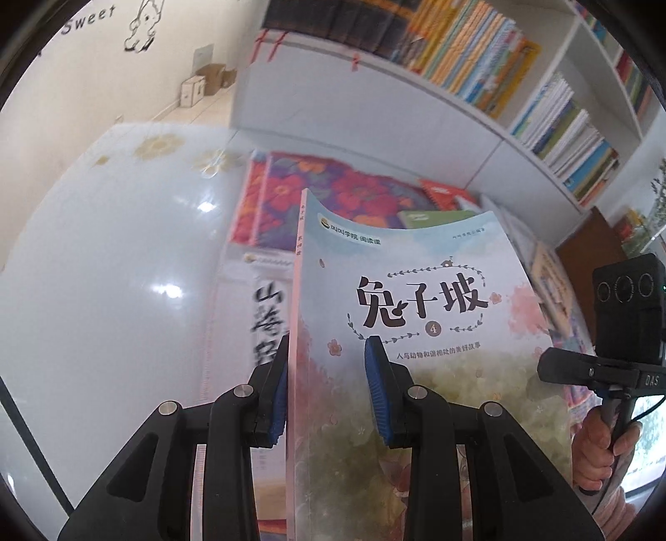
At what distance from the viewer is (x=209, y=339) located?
0.551 ft

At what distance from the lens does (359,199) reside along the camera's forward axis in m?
0.326

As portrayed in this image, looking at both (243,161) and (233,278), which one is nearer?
(233,278)

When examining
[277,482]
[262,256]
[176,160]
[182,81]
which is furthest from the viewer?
[182,81]

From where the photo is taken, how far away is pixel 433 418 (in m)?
0.063

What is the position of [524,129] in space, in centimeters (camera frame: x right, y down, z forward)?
(44.5, -33.9, 38.3)

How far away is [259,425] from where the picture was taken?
0.065 metres

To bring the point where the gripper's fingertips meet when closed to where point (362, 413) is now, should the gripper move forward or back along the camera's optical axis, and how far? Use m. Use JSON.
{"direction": "back", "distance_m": 0.020}

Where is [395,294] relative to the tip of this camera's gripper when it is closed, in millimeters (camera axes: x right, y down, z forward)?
(38, -25, 16)

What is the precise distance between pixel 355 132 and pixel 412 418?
1.470 feet

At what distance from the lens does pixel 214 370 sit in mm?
160

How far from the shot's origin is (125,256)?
0.635 feet

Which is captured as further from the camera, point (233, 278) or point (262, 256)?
point (262, 256)

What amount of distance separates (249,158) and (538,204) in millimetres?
706

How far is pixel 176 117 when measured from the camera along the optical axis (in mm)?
1660

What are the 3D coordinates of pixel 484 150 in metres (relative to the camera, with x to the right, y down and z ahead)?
(0.318, -0.262, 0.411)

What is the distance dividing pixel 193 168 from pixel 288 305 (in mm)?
245

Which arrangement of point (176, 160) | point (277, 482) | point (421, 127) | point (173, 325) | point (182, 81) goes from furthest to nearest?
point (182, 81) > point (421, 127) > point (176, 160) > point (173, 325) > point (277, 482)

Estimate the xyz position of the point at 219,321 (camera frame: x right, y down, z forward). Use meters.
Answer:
(-0.082, 0.032, 0.174)

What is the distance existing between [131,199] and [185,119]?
7.296 ft

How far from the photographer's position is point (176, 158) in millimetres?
293

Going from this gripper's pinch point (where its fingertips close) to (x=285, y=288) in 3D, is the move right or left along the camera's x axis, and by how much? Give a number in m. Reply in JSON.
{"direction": "left", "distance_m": 0.037}

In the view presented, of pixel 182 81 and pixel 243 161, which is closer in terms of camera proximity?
pixel 243 161

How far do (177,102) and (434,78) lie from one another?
2560 mm

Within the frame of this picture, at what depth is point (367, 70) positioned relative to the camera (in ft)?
0.984

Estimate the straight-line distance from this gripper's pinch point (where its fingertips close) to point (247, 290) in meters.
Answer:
0.097

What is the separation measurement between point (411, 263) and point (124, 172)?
0.379 meters
